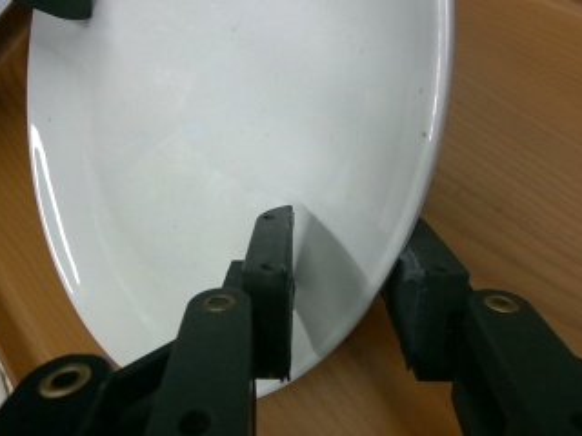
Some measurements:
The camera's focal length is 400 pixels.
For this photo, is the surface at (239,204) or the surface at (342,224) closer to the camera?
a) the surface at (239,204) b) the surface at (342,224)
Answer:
b
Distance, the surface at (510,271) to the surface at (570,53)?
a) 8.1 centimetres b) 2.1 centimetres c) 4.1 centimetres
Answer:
a
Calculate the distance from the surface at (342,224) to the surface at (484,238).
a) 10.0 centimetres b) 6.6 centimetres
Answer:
b
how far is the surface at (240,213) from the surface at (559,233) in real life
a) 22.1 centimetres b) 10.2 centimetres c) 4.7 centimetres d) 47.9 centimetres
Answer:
b
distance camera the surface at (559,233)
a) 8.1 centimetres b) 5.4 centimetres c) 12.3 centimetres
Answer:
c
